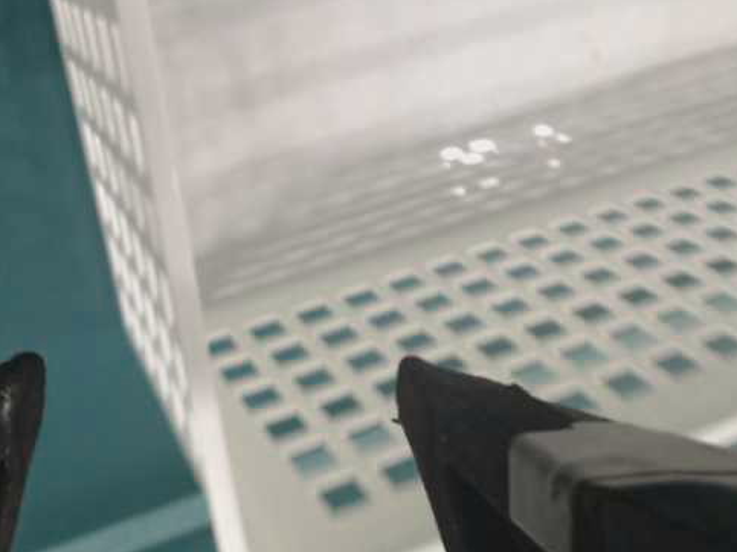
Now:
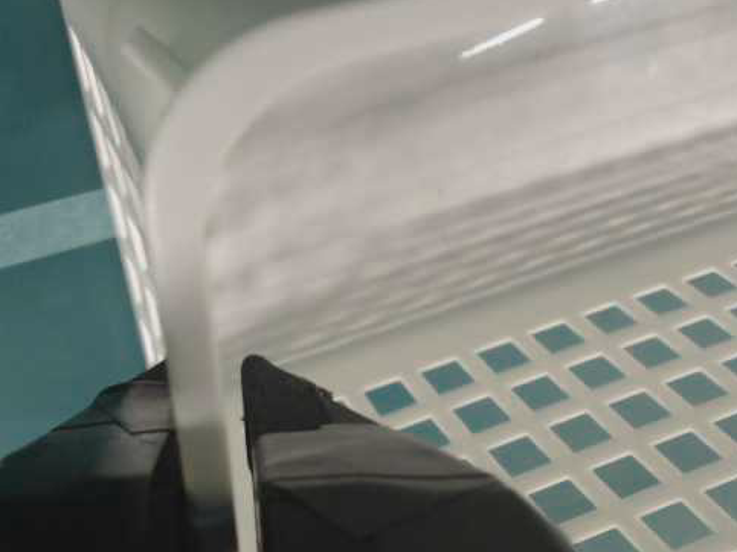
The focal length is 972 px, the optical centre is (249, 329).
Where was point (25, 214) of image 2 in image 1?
[121, 524]
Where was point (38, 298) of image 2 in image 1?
out of view
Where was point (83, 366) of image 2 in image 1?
out of view
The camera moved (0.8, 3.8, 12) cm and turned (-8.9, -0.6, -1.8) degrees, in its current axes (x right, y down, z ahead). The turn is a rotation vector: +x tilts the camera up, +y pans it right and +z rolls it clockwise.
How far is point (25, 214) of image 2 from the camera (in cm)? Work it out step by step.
In image 1: (121, 524)
Lens distortion: small
Corrected for the turn = (121, 524) rotated by (8.9, 0.6, 1.8) degrees = (130, 367)
Shift in y = 367 - 214 = 153 px
Pixels from centre = 367 - 329 = 38 px
Depth = (focal length * move down - pixels from centre * move ahead) / shift = (972 * 3.8 - 38 * 12) / 153 = (3693.6 - 456) / 153 = 3237.6 / 153 = 21.2 cm
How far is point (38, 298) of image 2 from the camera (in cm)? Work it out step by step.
In image 1: out of view, so can't triangulate
Depth by eye: about 21.8 cm
